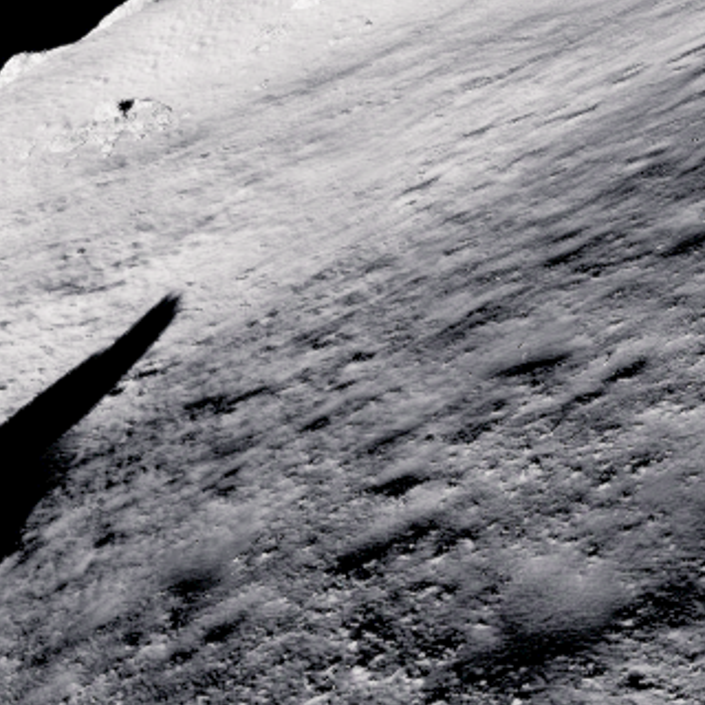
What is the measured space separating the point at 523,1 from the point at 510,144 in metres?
28.3

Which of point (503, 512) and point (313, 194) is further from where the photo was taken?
point (313, 194)

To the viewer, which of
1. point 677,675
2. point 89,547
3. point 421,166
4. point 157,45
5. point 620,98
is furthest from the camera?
point 157,45

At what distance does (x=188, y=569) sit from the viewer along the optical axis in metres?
7.79

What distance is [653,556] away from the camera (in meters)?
3.84

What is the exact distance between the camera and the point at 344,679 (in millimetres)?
4444

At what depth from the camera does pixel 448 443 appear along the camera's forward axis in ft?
22.4

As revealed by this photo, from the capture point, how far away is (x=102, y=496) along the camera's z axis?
1356 cm

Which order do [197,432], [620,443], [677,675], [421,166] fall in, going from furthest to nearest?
[421,166] → [197,432] → [620,443] → [677,675]

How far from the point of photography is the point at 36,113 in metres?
67.0

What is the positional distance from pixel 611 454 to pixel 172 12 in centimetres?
7672

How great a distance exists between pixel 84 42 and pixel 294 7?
975 inches

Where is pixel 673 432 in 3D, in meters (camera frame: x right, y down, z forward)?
(2.33, 0.59, 4.83)

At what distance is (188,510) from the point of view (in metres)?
9.71

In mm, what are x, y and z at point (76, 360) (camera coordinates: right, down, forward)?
(-10380, 445, 28635)

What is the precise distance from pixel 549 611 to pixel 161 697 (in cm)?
334

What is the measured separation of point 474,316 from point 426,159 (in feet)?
52.5

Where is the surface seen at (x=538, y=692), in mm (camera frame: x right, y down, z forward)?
(962, 1762, 3413)

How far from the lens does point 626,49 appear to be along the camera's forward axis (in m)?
21.2

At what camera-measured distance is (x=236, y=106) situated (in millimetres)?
55185

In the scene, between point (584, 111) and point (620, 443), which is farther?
point (584, 111)

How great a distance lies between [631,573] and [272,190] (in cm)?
3149

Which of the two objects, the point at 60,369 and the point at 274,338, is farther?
the point at 60,369
